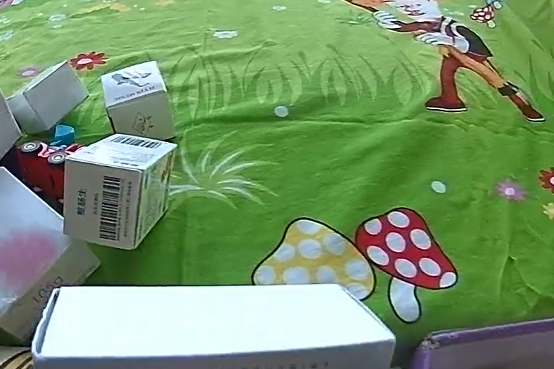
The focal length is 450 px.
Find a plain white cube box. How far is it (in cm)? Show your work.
Position in the image: (136, 93)
Opposite edges: (107, 113), (168, 98)
Size in pixels = √((168 - 107)² + (113 - 98)²) = 63 px
True size ≈ 4.0 cm
Depth = focal length · true size / size in pixels = 450 · 4.0 / 63 = 28.6 cm
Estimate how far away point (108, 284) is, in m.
0.249
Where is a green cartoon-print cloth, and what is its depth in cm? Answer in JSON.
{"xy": [410, 116], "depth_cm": 29.9}
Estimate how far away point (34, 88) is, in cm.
28.5
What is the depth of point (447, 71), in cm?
33.1
